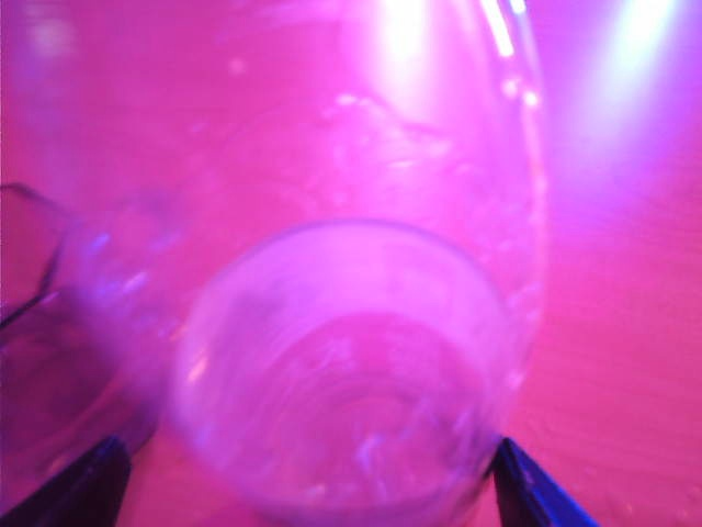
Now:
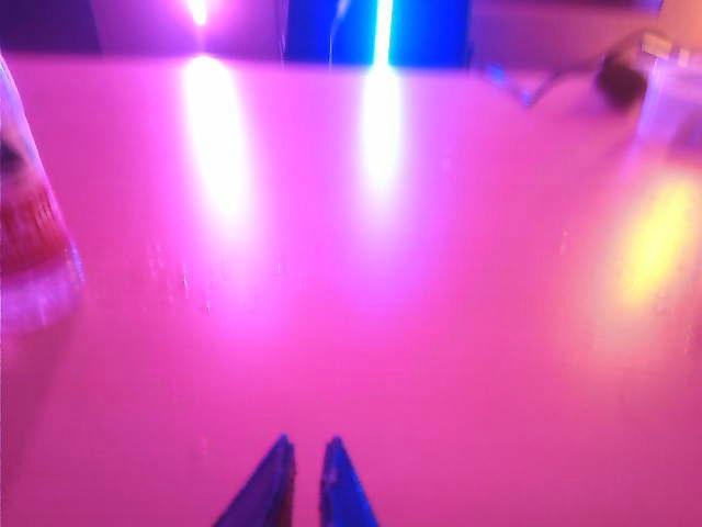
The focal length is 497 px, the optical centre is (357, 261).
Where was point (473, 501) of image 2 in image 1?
out of view
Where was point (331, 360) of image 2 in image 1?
out of view
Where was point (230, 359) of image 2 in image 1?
out of view
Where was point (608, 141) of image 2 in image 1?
out of view
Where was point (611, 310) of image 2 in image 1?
out of view
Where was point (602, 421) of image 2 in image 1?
out of view
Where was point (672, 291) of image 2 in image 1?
out of view
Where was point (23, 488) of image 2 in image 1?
out of view
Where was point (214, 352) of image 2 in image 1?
out of view
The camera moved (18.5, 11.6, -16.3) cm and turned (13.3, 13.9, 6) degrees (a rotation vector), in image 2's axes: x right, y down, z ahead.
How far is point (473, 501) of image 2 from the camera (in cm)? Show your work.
Match in image 1: out of view, so can't triangulate
Estimated depth ≈ 21.7 cm
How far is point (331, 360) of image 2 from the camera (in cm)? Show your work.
Match in image 1: out of view, so can't triangulate
Estimated depth ≈ 28.3 cm
